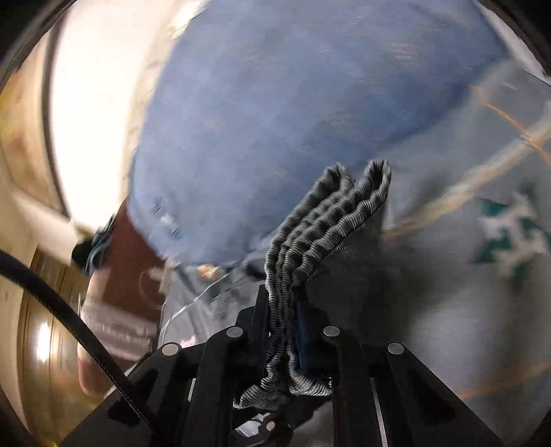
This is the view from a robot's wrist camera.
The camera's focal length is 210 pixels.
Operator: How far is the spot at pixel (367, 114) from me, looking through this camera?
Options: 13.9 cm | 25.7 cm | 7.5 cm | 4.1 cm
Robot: 25.7 cm
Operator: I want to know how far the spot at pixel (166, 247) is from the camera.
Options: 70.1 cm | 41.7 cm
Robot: 70.1 cm
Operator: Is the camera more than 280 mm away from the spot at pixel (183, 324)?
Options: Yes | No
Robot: Yes
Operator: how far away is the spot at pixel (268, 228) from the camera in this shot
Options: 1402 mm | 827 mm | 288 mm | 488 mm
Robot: 488 mm
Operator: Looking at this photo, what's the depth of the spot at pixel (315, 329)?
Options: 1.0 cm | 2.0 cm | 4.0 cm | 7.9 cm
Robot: 7.9 cm
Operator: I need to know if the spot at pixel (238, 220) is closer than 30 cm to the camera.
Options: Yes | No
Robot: No
